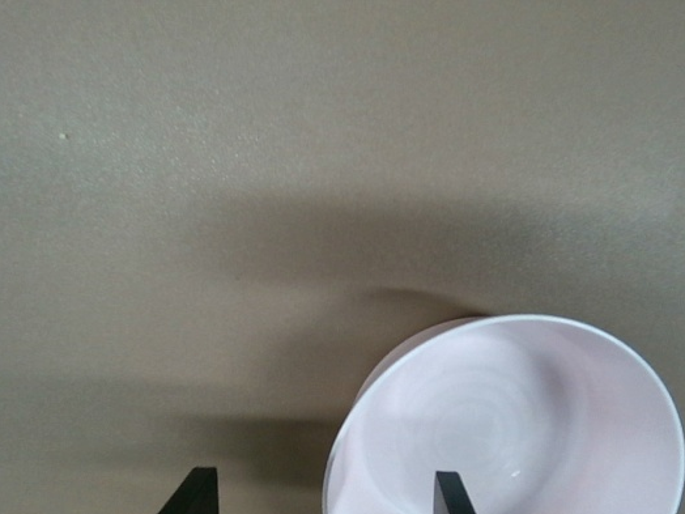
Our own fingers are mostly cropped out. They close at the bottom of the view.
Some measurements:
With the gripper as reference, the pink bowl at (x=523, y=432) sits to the right.
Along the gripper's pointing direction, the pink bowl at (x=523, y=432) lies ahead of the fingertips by 4 centimeters.
